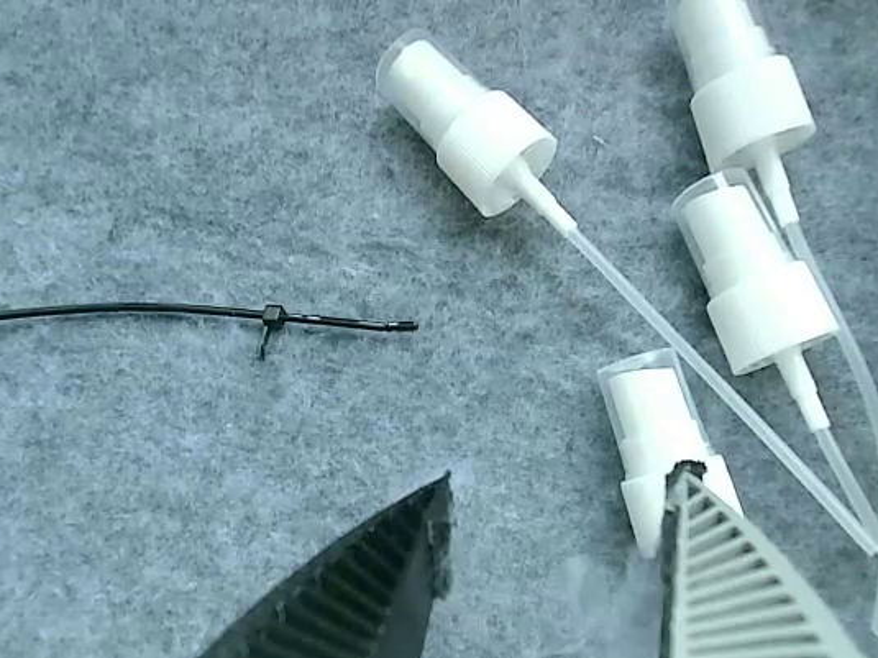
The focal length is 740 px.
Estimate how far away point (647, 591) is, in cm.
16.4
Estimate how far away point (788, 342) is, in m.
0.147
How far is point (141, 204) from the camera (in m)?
0.184
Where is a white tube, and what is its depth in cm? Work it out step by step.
Pixel: (580, 242)
Endpoints: (571, 230), (875, 550)
Apparent size = √((875 - 571)² + (550 - 230)²) = 441 px
Real size ≈ 9.4 cm
Distance from the camera = focal length × real size / apparent size = 740 × 9.4 / 441 = 15.8 cm
